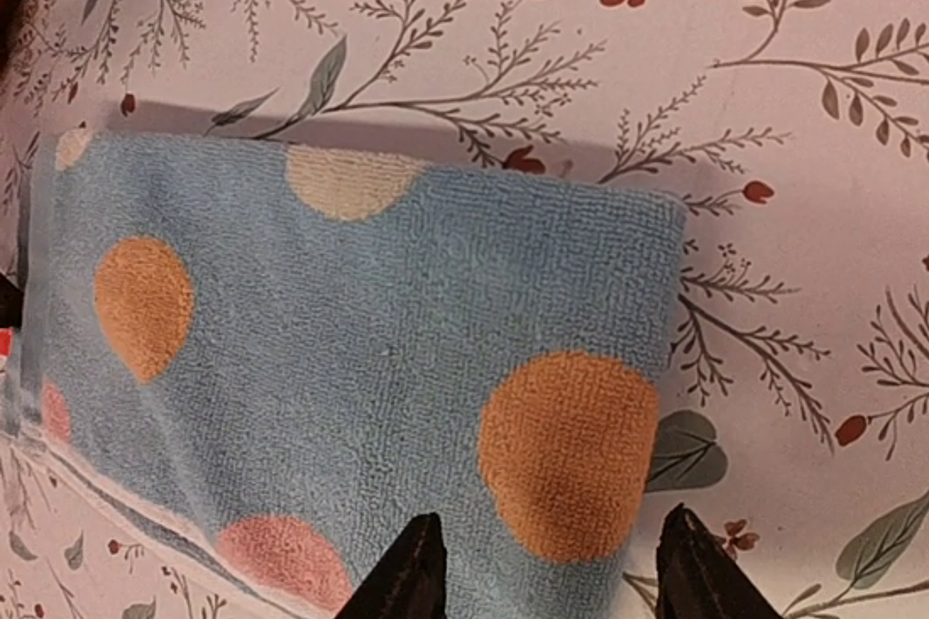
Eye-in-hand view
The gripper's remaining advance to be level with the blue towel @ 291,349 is 5 cm.
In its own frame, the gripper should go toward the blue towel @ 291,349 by 6 cm left and 1 cm up.
